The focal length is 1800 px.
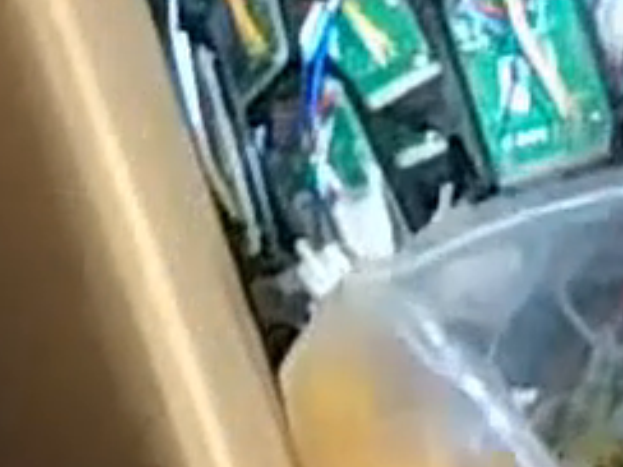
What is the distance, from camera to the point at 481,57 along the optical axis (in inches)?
27.62

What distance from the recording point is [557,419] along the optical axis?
0.707 meters

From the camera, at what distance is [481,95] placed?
0.701m

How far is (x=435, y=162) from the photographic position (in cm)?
70.0

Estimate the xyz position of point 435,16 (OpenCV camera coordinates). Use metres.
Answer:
(0.049, -0.086, 0.715)

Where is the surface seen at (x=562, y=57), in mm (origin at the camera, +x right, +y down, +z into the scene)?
(98, -68, 700)

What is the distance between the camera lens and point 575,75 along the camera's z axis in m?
0.699

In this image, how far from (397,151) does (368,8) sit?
55mm

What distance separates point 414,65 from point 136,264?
287 millimetres

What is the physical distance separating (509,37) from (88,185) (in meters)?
0.318

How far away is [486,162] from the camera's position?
0.702 m

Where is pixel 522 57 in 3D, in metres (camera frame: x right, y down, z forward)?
(0.082, -0.069, 0.702)

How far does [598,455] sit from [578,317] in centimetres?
5.5

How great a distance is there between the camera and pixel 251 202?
0.689 metres

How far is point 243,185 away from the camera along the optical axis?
2.257 ft

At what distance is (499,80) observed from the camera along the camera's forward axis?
2.302 ft
